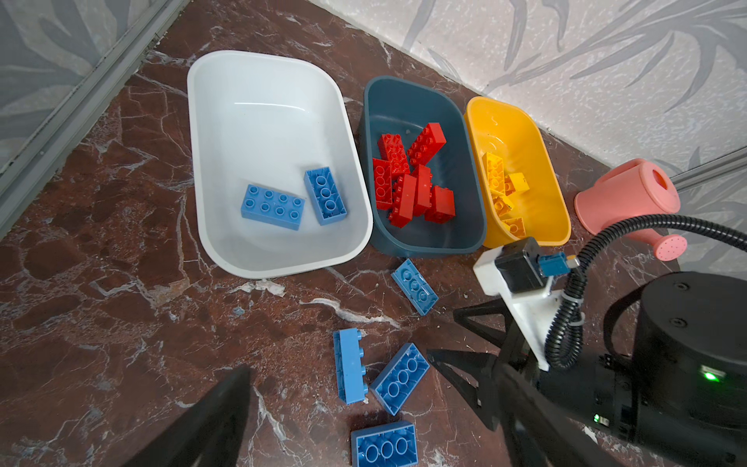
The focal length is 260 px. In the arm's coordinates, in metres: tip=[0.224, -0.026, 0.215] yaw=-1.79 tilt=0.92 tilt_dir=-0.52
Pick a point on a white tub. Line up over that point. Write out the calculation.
White tub: pixel (268, 115)
Going straight down, the gripper lands at: (298, 363)
Offset right in the image ~ -0.067 m
Offset up in the image ~ 0.284 m
Image right, in the arm's axes = (cos(yaw), sin(yaw)) = (cos(-1.79), sin(-1.79)) = (-0.217, -0.976)
Image up, in the arm's axes = (-sin(yaw), cos(yaw)) = (0.976, -0.217)
Move = offset right * image right + offset up * image up = -0.067 * (-0.217, -0.976) + 0.284 * (0.976, -0.217) = (0.292, 0.004) m
Goal = tip + move = (0.224, -0.026) + (0.292, 0.004) = (0.516, -0.022) m
Length of the move = sqrt(0.292**2 + 0.004**2) = 0.292 m
Lined up to begin with (within 0.02 m)? 0.292 >= 0.02, so no
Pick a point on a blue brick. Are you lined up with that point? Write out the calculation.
Blue brick: pixel (385, 445)
Going straight down, the gripper lands at: (298, 363)
Offset right in the image ~ 0.091 m
Offset up in the image ~ -0.072 m
Image right, in the arm's axes = (cos(yaw), sin(yaw)) = (cos(-1.79), sin(-1.79)) = (-0.217, -0.976)
Image up, in the arm's axes = (-sin(yaw), cos(yaw)) = (0.976, -0.217)
Move = offset right * image right + offset up * image up = 0.091 * (-0.217, -0.976) + (-0.072) * (0.976, -0.217) = (-0.090, -0.073) m
Goal = tip + move = (0.224, -0.026) + (-0.090, -0.073) = (0.134, -0.099) m
Length of the move = sqrt((-0.090)**2 + (-0.073)**2) = 0.116 m
Lined up (within 0.02 m)? 0.116 >= 0.02, so no
